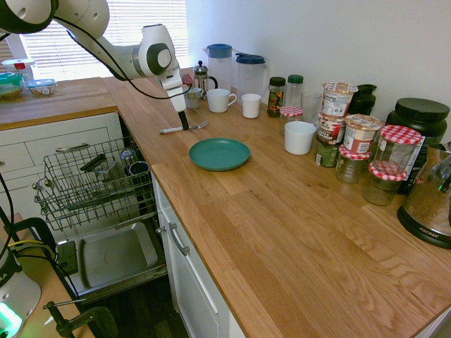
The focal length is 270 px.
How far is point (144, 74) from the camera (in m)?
0.80
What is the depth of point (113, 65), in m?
0.79
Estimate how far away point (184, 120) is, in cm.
96.9
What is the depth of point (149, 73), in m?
0.79
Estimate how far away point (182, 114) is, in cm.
94.7
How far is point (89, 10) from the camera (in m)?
0.56
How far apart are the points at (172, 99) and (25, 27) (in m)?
0.47
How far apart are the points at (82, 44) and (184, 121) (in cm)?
38.6
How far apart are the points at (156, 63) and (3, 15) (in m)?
0.40
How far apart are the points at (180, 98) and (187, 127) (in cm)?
14.2
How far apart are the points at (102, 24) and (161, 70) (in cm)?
21.5
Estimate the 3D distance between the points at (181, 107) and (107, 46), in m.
0.27
